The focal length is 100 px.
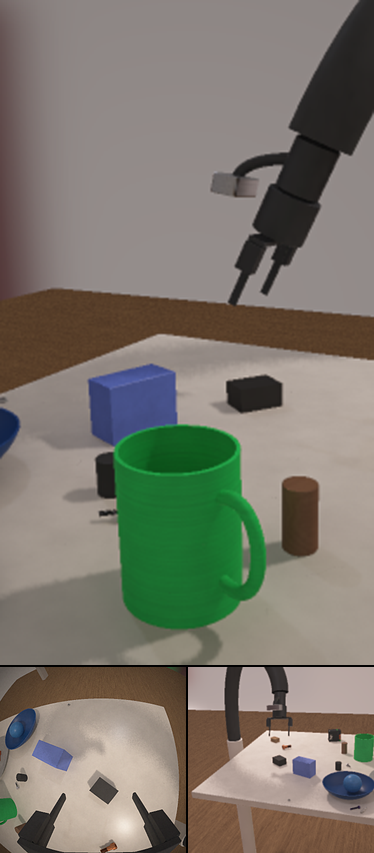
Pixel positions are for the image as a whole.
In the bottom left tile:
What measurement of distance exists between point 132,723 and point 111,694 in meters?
1.560

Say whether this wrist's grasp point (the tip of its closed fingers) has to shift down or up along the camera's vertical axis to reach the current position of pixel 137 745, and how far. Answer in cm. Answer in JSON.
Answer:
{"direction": "up", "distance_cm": 9.2}

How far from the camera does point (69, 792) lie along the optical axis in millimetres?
254

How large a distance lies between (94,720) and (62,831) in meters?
0.372

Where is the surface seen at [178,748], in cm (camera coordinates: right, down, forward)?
(137.2, -19.2, 107.2)

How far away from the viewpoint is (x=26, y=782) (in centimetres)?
27.5

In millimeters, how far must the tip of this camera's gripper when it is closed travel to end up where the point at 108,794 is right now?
110

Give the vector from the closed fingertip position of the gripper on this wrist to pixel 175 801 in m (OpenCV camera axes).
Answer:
(0.263, 0.090, 0.094)

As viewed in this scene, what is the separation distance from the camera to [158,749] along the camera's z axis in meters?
0.253

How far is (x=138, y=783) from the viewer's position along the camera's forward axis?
23.9 centimetres

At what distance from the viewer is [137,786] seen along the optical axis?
237 millimetres

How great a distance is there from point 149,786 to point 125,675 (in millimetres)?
2571

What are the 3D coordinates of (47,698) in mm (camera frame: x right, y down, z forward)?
(-978, -1298, 1576)

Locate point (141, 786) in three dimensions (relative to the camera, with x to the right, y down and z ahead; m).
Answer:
(0.135, 0.076, 0.236)

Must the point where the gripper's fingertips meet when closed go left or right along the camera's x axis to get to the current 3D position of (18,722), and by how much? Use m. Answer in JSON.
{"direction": "left", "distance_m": 0.306}

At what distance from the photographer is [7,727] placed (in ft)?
1.186

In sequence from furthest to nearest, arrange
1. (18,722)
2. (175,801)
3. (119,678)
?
(119,678) → (18,722) → (175,801)

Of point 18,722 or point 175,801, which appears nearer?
point 175,801

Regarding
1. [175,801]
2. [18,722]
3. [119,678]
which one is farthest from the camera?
[119,678]

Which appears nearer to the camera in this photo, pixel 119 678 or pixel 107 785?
pixel 107 785

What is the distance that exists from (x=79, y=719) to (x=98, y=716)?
0.063m

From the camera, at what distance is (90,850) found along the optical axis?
0.672 ft

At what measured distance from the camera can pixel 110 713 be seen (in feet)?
0.975

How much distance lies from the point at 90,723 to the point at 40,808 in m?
0.327

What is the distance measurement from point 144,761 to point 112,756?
96mm

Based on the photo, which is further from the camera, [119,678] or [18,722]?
[119,678]

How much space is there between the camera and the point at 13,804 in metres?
0.252
